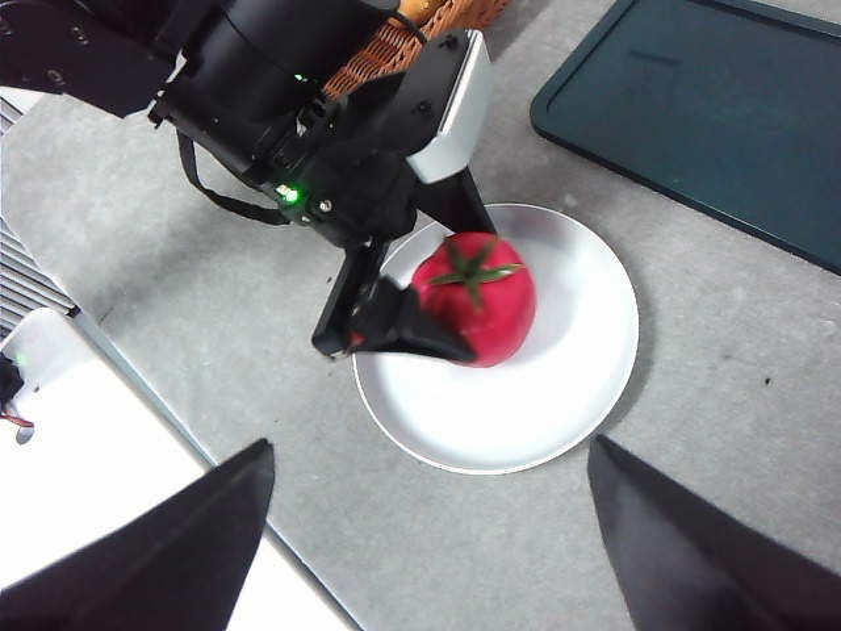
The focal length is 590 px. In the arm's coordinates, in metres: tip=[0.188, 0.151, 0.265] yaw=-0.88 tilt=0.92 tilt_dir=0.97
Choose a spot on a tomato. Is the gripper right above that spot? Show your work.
Tomato: at (475, 285)
Where the gripper would land: (579, 569)
Offset right in the picture ≈ -0.032 m
Offset up in the picture ≈ 0.138 m
Picture right, in the arm's axes = (cos(yaw), sin(yaw)) = (cos(-0.88), sin(-0.88)) = (0.637, -0.771)
Picture up, in the arm's axes = (-sin(yaw), cos(yaw)) = (0.771, 0.637)
Move = offset right × picture right + offset up × picture up = -0.032 × (0.637, -0.771) + 0.138 × (0.771, 0.637) = (0.086, 0.113) m
Target = tip + move = (0.188, 0.151) + (0.086, 0.113) = (0.274, 0.264) m
Distance to move = √(0.086² + 0.113²) = 0.142 m
Lined up (within 0.02 m)? 0.142 ≥ 0.02, so no
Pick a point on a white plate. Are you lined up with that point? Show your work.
White plate: at (506, 417)
Where the gripper would land: (579, 569)
Offset right in the picture ≈ -0.034 m
Offset up in the picture ≈ 0.085 m
Picture right, in the arm's axes = (cos(yaw), sin(yaw)) = (cos(-0.88), sin(-0.88)) = (0.637, -0.771)
Picture up, in the arm's axes = (-sin(yaw), cos(yaw)) = (0.771, 0.637)
Move = offset right × picture right + offset up × picture up = -0.034 × (0.637, -0.771) + 0.085 × (0.771, 0.637) = (0.044, 0.080) m
Target = tip + move = (0.188, 0.151) + (0.044, 0.080) = (0.232, 0.231) m
Distance to move = √(0.044² + 0.080²) = 0.091 m
Lined up (within 0.02 m)? 0.091 ≥ 0.02, so no
